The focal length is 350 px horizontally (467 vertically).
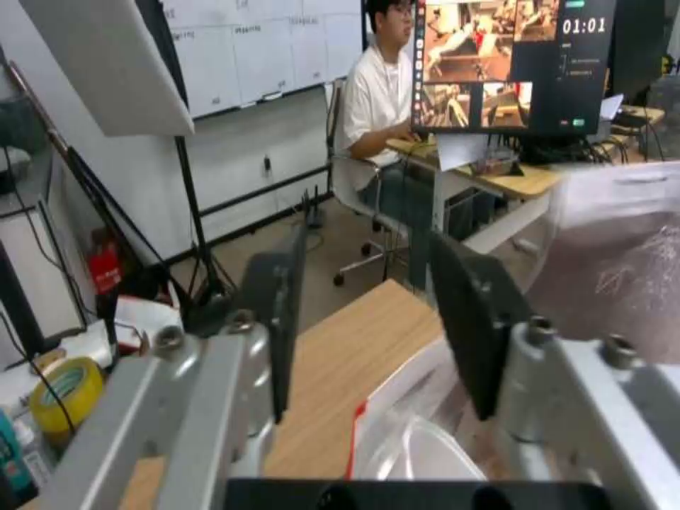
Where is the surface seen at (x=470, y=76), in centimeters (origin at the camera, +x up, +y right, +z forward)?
(46.5, 45.2, 118.0)

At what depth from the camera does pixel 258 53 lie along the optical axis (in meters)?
2.626

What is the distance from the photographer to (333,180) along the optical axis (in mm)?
2083

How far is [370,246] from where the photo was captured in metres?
2.673

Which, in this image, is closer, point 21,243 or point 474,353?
point 474,353

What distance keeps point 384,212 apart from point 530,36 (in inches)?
38.41

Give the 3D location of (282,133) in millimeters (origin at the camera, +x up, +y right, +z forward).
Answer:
(816, -491, 3052)

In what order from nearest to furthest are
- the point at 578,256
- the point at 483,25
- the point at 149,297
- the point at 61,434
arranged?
the point at 578,256
the point at 61,434
the point at 483,25
the point at 149,297

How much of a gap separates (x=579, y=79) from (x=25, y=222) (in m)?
2.038

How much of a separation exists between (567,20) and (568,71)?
116mm

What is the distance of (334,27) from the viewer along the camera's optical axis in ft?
9.730

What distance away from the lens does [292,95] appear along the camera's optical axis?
3.003 metres

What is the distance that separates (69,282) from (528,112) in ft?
6.169

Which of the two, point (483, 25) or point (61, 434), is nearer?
point (61, 434)

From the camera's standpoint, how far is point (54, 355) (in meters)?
0.955

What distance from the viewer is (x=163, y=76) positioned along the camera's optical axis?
4.042ft

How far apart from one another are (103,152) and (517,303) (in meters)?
2.847

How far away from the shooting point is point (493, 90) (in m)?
1.174

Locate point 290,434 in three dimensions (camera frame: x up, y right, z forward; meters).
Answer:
(-0.207, -0.074, 0.536)

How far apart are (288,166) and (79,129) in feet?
5.069

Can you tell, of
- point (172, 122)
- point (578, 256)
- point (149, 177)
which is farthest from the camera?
point (149, 177)

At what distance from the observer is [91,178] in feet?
7.247

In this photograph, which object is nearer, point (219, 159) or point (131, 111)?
point (131, 111)
